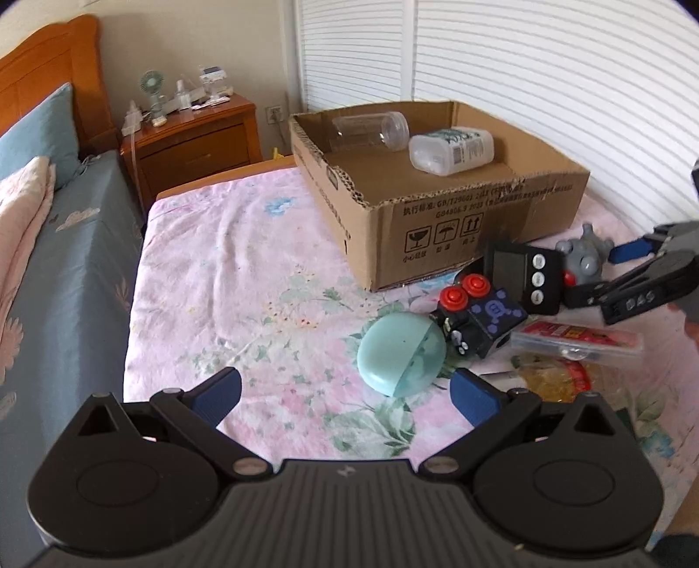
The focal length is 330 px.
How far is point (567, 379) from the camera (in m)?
0.138
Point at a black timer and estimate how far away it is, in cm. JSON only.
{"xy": [530, 273], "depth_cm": 22.1}
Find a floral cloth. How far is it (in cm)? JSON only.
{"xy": [246, 282], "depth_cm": 25.5}
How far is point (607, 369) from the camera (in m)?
0.137
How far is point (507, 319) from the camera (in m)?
0.187
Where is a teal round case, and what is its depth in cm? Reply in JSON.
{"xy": [401, 354], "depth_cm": 18.2}
